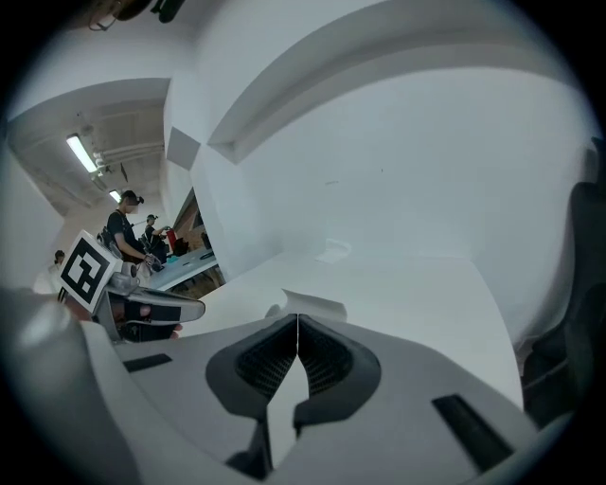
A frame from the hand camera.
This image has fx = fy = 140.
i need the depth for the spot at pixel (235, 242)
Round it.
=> 31 inches or so.
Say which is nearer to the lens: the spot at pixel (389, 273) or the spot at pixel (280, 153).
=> It looks like the spot at pixel (389, 273) is nearer.
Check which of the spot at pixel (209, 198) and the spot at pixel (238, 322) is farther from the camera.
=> The more distant is the spot at pixel (209, 198).
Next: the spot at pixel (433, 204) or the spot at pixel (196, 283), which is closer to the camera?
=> The nearer one is the spot at pixel (433, 204).
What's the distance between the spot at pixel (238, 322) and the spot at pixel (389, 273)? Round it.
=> About 17 inches, straight-line.
